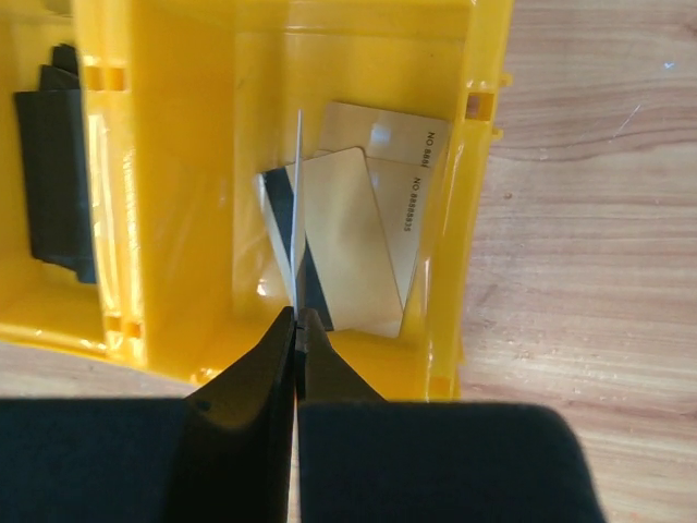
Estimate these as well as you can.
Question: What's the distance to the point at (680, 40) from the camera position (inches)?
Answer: 7.1

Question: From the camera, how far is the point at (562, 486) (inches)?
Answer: 1.2

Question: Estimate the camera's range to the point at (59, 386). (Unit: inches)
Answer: 11.7

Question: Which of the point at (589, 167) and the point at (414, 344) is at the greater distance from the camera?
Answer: point at (414, 344)

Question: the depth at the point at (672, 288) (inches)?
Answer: 8.2

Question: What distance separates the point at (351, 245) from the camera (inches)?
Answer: 8.8

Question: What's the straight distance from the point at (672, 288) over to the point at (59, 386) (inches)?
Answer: 13.8

